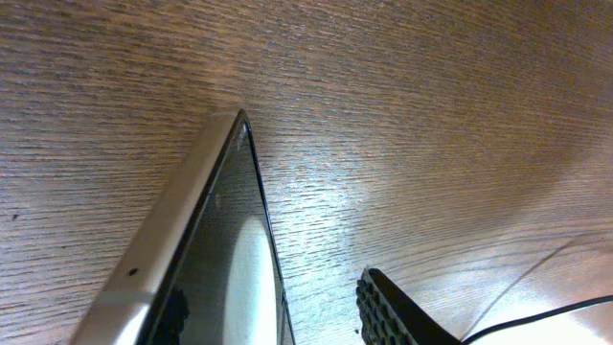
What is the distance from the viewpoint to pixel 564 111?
6.67 inches

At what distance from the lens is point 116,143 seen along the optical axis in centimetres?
8.6

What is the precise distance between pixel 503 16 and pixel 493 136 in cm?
5.6

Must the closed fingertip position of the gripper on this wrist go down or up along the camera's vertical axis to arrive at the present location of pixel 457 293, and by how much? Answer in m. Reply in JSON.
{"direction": "down", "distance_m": 0.049}

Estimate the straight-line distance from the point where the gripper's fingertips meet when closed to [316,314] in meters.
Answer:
0.072

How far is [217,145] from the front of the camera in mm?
89

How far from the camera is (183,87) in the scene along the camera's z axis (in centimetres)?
8.7

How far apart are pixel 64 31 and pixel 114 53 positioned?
1.0 cm

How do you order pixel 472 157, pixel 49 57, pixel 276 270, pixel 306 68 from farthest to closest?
pixel 472 157 > pixel 276 270 > pixel 306 68 > pixel 49 57

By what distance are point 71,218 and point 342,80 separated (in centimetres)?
9.4

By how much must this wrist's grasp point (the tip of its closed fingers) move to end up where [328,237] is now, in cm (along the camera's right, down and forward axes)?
(1.0, -0.6, 4.0)

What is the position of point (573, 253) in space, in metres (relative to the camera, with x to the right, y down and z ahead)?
(0.234, 0.071, 0.271)

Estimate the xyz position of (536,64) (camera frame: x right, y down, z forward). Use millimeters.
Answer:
(108, -51, 144)

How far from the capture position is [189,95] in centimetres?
8.9

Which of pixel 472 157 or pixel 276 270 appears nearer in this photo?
pixel 276 270

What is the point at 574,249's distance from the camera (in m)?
0.267

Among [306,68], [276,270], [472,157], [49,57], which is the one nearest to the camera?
[49,57]

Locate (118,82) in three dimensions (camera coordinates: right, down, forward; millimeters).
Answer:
(-49, -24, 80)

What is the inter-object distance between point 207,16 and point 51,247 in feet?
0.265

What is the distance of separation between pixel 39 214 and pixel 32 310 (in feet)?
0.117

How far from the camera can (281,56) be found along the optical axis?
0.310 ft

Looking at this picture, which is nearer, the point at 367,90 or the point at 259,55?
the point at 259,55

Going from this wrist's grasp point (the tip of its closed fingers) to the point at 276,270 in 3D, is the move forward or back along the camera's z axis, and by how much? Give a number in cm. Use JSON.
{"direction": "forward", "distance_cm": 3.7}

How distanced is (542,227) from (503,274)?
0.144 feet

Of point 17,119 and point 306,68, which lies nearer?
point 17,119

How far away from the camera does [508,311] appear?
0.878 feet

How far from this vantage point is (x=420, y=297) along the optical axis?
0.635 ft
